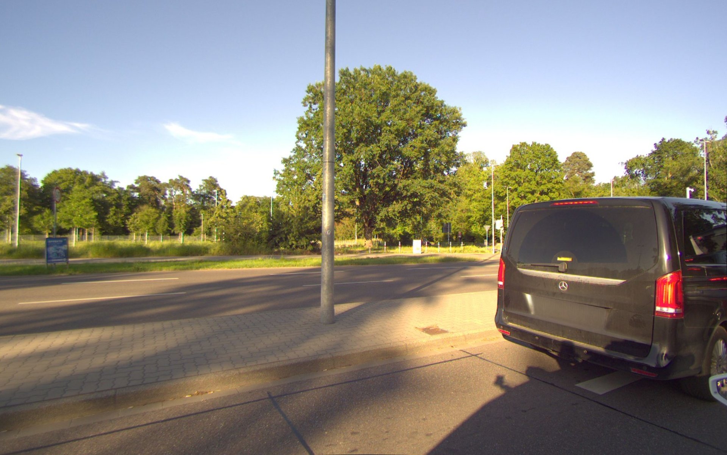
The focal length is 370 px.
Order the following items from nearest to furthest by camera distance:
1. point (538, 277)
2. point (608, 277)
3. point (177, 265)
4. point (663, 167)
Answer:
point (608, 277) < point (538, 277) < point (177, 265) < point (663, 167)

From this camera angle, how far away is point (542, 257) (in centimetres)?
383

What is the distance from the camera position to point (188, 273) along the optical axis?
41.0 ft

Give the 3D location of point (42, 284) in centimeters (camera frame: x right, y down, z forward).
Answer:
(-834, 133, 959)

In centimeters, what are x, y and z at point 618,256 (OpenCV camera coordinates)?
(214, 22, 316)

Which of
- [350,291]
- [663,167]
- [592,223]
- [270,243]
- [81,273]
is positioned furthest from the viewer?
[663,167]

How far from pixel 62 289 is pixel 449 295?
29.4 feet

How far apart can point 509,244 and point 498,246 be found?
0.55 ft

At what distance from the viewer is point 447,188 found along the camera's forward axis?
3978 centimetres

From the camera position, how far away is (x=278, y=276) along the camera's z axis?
38.7 feet

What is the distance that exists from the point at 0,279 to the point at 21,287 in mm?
3016

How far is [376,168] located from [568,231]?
33.4m

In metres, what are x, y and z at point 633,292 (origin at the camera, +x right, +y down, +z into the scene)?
(2.25, 0.50, 3.14)

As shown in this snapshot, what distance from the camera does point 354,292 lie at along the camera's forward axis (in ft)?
28.5

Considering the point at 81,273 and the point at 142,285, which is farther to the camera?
the point at 81,273

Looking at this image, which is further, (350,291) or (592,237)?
(350,291)

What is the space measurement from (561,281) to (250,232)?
25.5 meters

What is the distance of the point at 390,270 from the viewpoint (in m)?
14.1

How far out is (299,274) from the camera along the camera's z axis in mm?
12324

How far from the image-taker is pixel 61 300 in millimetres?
7387

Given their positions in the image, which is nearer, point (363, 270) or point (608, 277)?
point (608, 277)

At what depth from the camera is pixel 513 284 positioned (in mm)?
4050

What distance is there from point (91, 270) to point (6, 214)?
150ft
